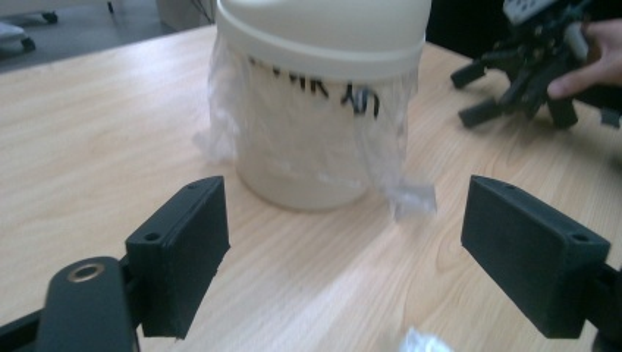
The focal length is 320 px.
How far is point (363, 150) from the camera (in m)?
0.196
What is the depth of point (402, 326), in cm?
19.8
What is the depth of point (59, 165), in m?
0.264
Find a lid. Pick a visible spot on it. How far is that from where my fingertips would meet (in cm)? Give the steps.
Where the fingertips would meet: at (338, 197), depth ≈ 11.4 cm
Lid: at (338, 40), depth ≈ 15.8 cm
Forward = object depth − fingertip depth = 15.8 − 11.4 = 4.4 cm
Right of the fingertips ≈ 0.4 cm
Down from the fingertips ≈ -7.5 cm
Straight-line distance = √(forward² + right² + down²) = √(4.4² + 0.4² + (-7.5)²) = 8.7 cm
